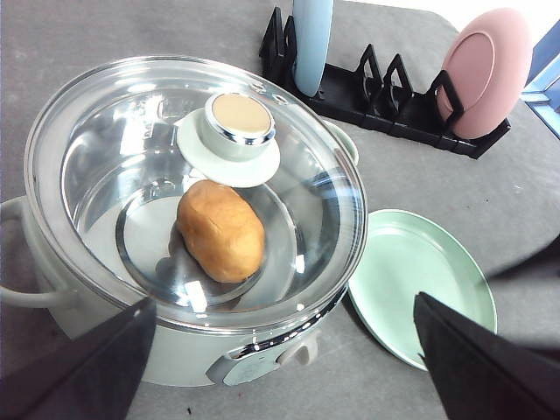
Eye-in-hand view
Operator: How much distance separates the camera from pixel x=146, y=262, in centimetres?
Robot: 34.4 centimeters, roughly.
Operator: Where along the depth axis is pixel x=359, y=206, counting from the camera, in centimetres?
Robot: The camera is 33.2 centimeters from pixel x=359, y=206.
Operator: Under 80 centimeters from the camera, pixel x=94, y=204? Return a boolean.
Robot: true
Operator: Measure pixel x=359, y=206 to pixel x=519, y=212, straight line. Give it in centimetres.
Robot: I get 47.2 centimeters.
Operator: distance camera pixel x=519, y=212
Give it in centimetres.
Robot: Depth: 67.3 centimeters.
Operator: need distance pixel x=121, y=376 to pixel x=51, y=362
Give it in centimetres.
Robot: roughly 2.1 centimeters
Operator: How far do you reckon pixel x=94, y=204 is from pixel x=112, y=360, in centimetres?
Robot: They're about 25.8 centimeters apart.
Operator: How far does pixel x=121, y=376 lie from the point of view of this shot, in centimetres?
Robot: The camera is 10.2 centimeters from pixel x=121, y=376.
